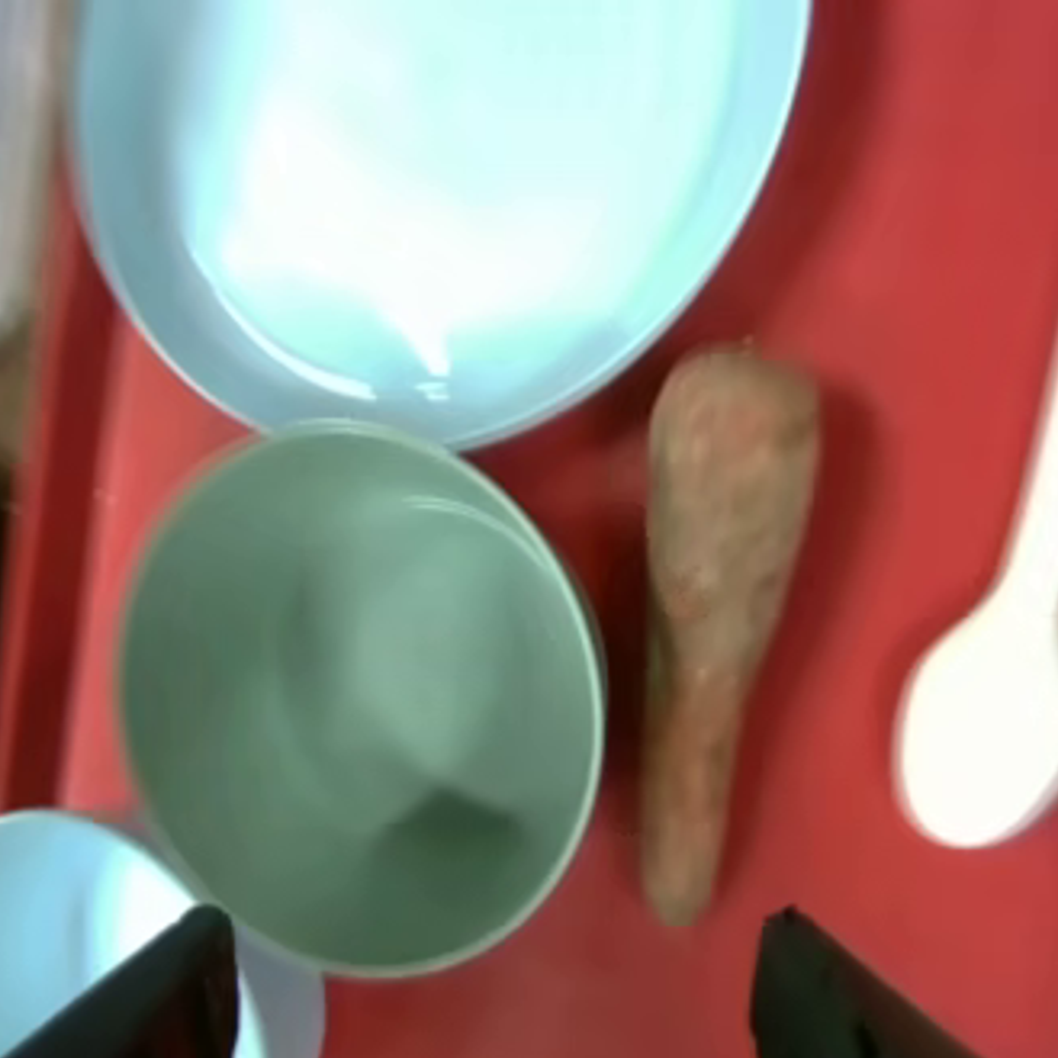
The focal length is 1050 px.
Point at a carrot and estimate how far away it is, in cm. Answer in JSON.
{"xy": [738, 406], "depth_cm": 20.3}
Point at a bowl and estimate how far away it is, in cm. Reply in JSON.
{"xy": [358, 641], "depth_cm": 27.2}
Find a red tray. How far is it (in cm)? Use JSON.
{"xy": [564, 1049], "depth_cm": 26.1}
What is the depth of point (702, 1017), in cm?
24.7
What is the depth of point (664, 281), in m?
0.229
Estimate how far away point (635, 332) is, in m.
0.227
